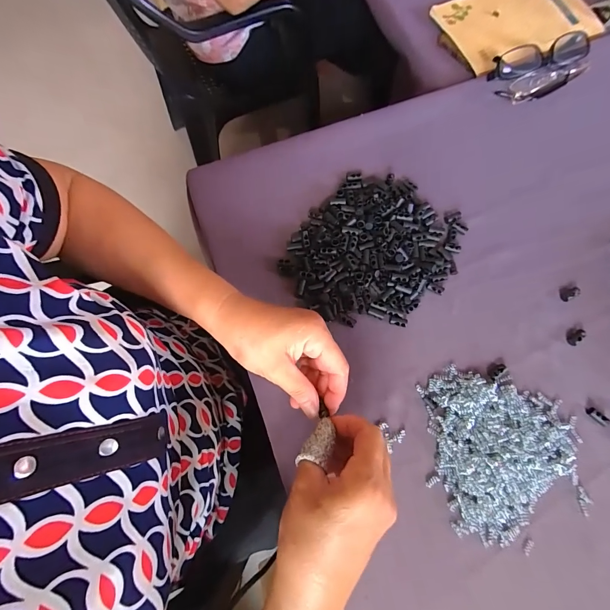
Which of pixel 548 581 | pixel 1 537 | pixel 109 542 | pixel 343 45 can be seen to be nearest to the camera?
pixel 1 537

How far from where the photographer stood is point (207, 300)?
0.28 m

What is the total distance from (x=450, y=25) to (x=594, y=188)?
0.32 metres

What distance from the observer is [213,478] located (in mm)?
332

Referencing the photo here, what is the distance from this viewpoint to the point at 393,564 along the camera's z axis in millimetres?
305

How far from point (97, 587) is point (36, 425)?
0.310ft

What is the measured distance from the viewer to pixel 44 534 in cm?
17.6

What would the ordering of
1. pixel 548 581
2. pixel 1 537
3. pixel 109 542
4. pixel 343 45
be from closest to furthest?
pixel 1 537 < pixel 109 542 < pixel 548 581 < pixel 343 45

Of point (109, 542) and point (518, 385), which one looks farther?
point (518, 385)

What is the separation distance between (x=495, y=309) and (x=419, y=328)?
0.293 feet

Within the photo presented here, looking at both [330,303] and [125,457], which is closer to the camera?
[125,457]

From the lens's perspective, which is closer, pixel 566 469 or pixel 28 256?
pixel 28 256

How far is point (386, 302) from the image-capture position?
1.176ft

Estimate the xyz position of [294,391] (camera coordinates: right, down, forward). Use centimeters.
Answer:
(-0.9, 7.2, 27.8)

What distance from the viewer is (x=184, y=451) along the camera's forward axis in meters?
0.30

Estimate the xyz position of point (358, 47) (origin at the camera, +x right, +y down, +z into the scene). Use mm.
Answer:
(121, -580, 745)

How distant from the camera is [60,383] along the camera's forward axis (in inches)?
7.79

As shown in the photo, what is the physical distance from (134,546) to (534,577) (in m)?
0.34

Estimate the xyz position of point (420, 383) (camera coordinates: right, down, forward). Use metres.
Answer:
(0.119, 0.081, 0.340)

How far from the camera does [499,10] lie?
486mm

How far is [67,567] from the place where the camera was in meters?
0.18

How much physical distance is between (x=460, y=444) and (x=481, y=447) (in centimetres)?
1.9

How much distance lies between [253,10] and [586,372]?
68.9 centimetres
